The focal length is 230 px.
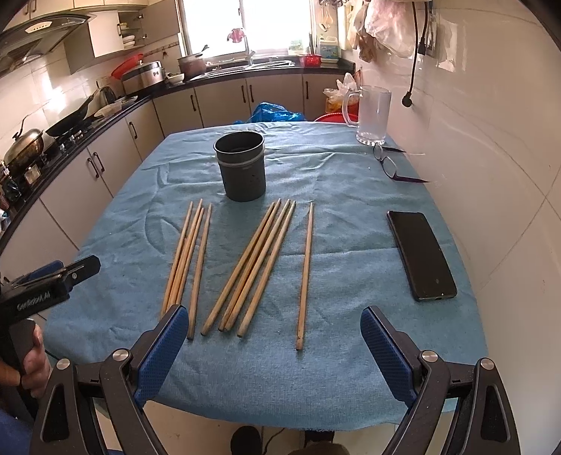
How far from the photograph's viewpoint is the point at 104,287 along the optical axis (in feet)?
0.906

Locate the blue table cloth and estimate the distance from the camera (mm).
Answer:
(338, 224), 346 mm

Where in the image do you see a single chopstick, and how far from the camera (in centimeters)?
(306, 268), 28.7 centimeters

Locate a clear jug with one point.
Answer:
[372,115]

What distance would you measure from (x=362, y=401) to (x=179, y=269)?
278 mm

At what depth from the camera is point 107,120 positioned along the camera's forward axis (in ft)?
3.188

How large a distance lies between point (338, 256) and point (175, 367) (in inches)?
9.78

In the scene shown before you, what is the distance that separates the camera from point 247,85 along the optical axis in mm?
1304

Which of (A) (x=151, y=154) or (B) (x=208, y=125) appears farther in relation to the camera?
(B) (x=208, y=125)

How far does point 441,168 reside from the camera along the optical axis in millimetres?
501

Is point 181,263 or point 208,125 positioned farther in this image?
point 208,125

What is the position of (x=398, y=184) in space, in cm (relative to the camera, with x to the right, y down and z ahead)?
(23.8, -8.9, 41.5)

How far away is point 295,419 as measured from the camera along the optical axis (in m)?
0.168

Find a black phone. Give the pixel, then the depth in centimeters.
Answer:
(421, 254), 28.6 centimeters

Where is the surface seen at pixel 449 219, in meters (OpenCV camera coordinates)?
(0.440, -0.029, 0.480)

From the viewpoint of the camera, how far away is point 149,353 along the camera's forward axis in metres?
0.069

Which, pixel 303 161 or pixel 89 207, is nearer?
pixel 303 161

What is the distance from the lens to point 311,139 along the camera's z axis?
55.7cm

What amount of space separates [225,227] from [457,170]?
54.7 centimetres

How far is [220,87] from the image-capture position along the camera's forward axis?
51.62 inches

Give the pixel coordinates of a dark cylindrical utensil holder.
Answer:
(240, 168)

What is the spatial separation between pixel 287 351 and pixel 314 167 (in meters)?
0.356
